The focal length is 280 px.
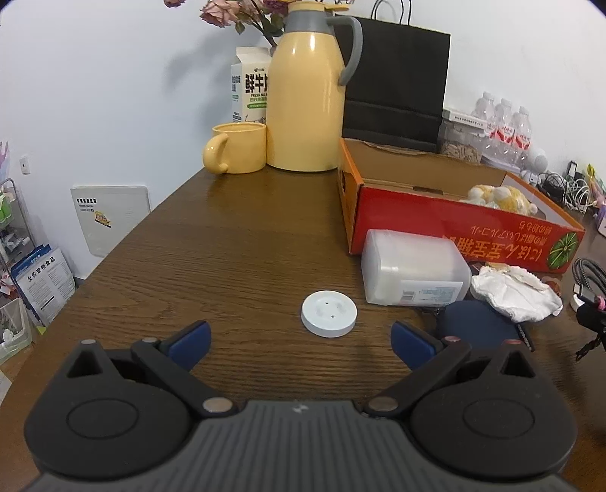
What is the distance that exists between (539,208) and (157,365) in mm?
501

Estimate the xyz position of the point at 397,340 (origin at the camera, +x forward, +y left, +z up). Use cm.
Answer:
(12.9, -4.7, -4.3)

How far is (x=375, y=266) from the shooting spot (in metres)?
0.207

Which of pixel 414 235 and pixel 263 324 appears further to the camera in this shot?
pixel 414 235

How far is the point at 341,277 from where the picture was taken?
0.824ft

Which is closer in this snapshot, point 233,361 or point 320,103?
point 233,361

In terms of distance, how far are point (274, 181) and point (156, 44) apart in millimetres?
612

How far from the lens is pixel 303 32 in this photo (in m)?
0.360

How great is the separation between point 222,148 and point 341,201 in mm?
216

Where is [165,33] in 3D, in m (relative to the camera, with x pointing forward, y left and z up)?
(0.540, 0.378, 0.610)

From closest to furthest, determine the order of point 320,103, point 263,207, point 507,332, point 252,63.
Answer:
point 507,332
point 263,207
point 320,103
point 252,63

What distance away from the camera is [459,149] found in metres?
0.532

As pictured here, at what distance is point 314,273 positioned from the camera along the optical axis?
255 millimetres

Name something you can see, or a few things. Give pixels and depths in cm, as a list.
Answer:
- bench (227, 246): 28.3 cm
- white round cap (328, 312): 20.1 cm

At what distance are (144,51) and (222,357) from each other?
2.832 ft

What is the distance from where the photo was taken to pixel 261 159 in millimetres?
473

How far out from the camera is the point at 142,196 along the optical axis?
2.732ft

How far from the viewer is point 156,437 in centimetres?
4.4
